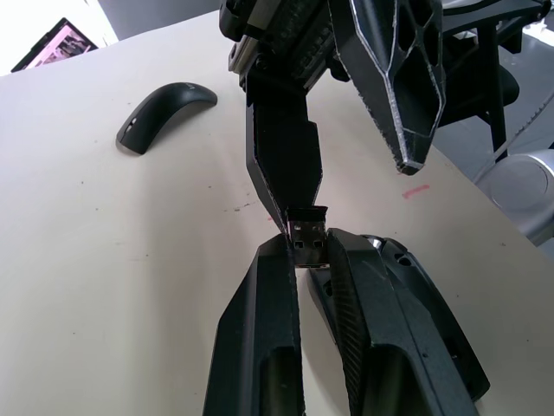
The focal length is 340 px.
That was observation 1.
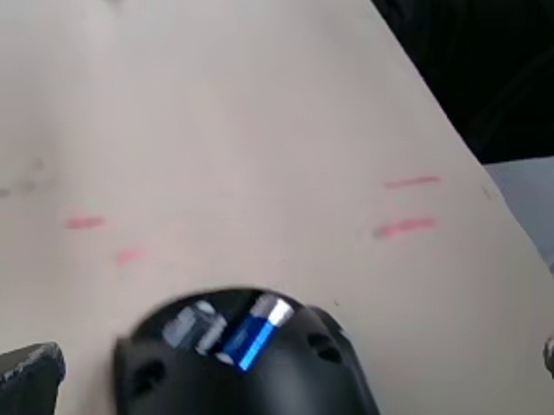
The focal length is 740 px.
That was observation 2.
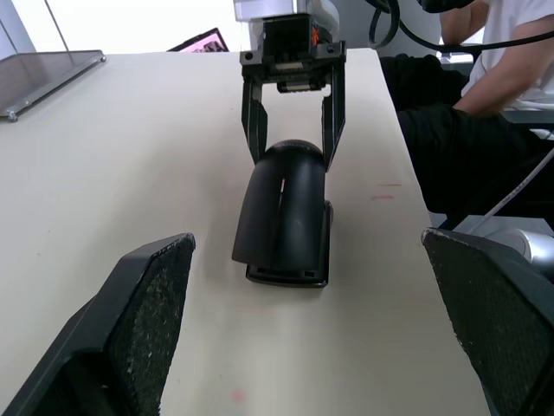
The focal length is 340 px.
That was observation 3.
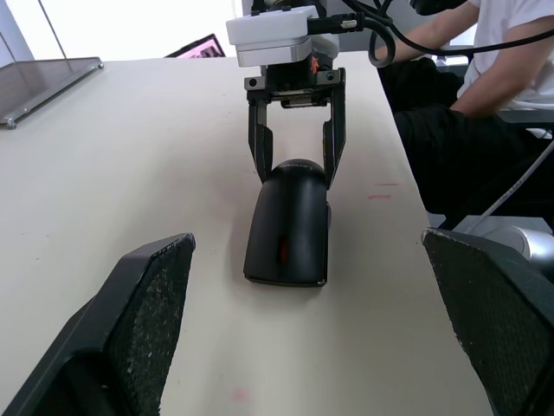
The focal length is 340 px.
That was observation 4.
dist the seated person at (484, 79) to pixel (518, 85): 2.8 inches
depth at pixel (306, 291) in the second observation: 8.4 inches
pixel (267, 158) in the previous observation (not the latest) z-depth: 9.6 inches
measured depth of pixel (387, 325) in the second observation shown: 8.1 inches
